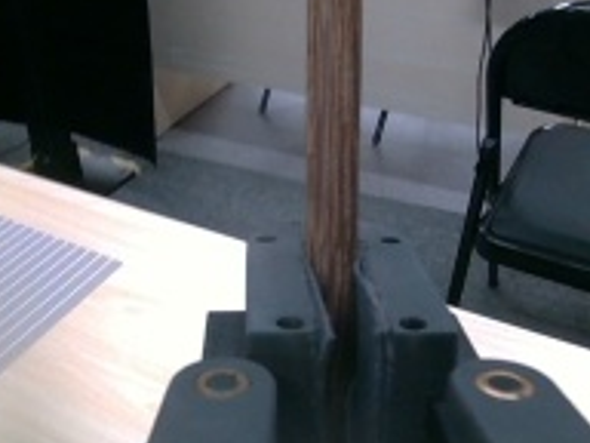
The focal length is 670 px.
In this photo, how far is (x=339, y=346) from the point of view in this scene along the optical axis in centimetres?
9.1

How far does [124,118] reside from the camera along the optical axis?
164.3 centimetres

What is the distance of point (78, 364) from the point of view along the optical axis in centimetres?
45.8

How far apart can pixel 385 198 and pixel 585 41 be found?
3.502 feet

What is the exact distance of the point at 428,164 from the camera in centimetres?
193.4

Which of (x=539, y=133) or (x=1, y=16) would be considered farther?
(x=1, y=16)

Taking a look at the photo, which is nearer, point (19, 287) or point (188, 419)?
point (188, 419)

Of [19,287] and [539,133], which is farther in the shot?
[539,133]

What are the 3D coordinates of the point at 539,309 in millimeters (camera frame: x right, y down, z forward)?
(507, 183, 1411)

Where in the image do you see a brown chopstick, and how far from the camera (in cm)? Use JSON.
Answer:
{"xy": [333, 99], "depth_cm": 9.0}

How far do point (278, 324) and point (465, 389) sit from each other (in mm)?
22

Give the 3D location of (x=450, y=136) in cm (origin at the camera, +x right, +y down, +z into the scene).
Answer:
(46.7, -25.5, 205.2)

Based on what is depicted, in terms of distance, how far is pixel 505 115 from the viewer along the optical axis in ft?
5.082

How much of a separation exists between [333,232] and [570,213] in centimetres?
97.5

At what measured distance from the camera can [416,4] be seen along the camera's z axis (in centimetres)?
149.1

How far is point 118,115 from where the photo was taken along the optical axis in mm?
1646

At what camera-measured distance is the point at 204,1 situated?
1.748 meters

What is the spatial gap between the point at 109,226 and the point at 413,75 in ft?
3.758
